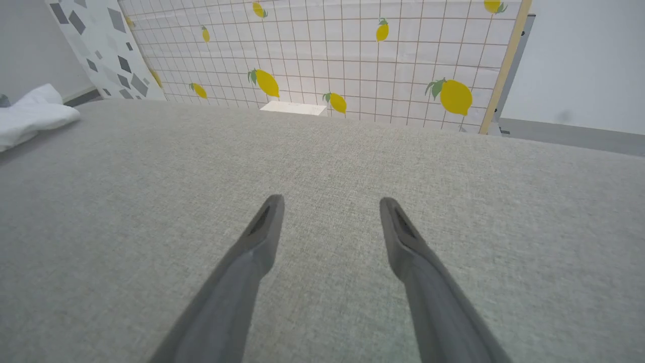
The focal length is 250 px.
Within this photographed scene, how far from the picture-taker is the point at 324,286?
0.12 m

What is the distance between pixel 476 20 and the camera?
0.54m

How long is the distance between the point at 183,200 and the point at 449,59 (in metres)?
0.68

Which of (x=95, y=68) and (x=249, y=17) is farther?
(x=95, y=68)

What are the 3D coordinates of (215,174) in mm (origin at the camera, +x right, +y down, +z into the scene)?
(-83, -5, 194)

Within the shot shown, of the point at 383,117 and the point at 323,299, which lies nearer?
the point at 323,299

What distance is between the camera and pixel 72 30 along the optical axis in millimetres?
1081

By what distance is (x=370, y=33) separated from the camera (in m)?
0.65

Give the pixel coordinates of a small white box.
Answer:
(295, 107)

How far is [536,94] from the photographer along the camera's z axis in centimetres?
73.1

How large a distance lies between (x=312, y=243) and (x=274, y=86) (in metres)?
0.83

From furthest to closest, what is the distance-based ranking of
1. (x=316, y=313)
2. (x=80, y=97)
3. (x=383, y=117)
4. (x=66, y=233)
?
1. (x=80, y=97)
2. (x=383, y=117)
3. (x=66, y=233)
4. (x=316, y=313)

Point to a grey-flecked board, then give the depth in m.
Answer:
[96,46], 1.087 m

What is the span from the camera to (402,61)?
657 mm

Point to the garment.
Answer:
(30,116)

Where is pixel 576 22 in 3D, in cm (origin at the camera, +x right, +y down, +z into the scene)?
(65.4, -40.3, 59.6)

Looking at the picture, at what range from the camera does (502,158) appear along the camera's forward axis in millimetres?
192

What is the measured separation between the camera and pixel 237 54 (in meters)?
0.84

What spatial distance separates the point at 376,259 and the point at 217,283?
8.0cm

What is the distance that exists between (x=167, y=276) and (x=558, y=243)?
0.20m

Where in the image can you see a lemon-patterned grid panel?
(352,56)
